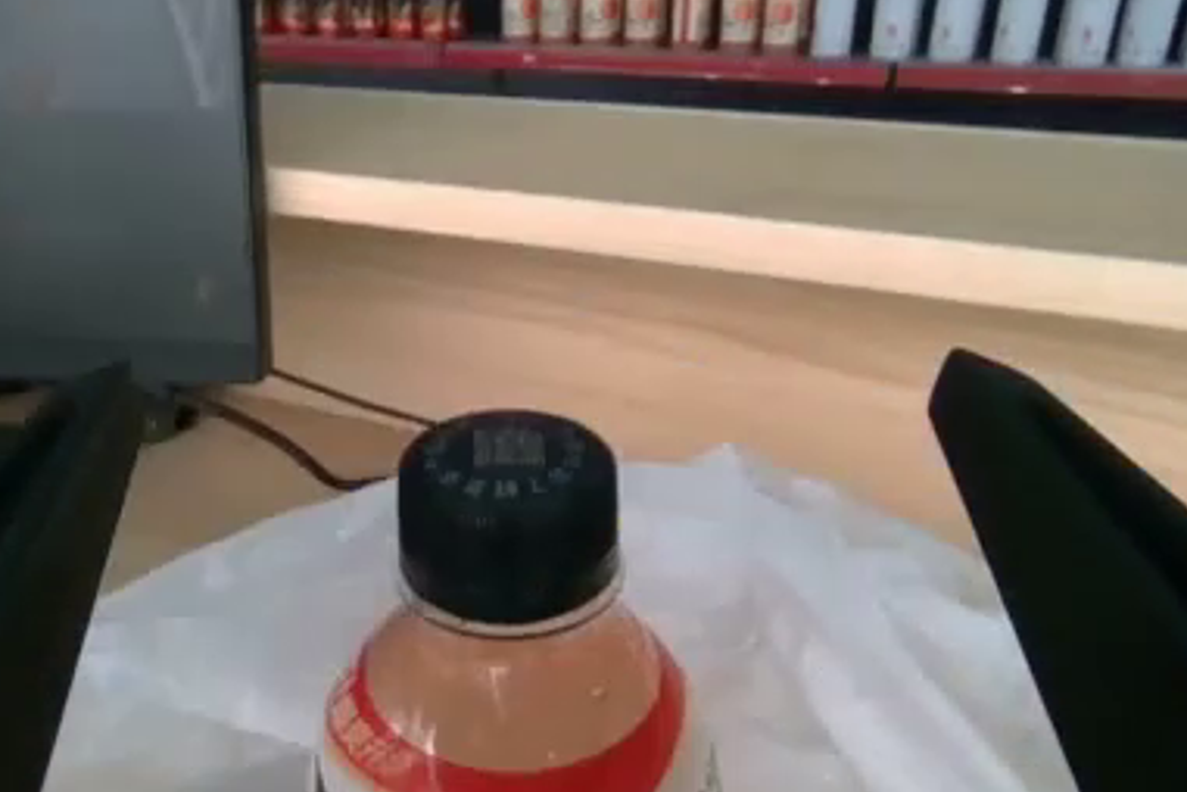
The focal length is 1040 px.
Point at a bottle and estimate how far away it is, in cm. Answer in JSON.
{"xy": [515, 712], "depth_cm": 13.6}
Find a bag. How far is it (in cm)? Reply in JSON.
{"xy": [895, 681], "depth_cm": 22.8}
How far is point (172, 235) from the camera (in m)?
0.369
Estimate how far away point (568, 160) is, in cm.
36.5
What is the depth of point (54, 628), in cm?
9.6
